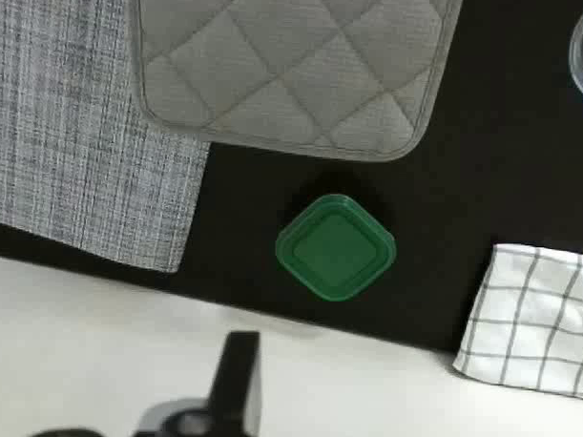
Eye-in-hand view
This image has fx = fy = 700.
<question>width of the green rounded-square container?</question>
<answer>~9.2 centimetres</answer>
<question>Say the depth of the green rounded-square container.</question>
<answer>~62.1 centimetres</answer>
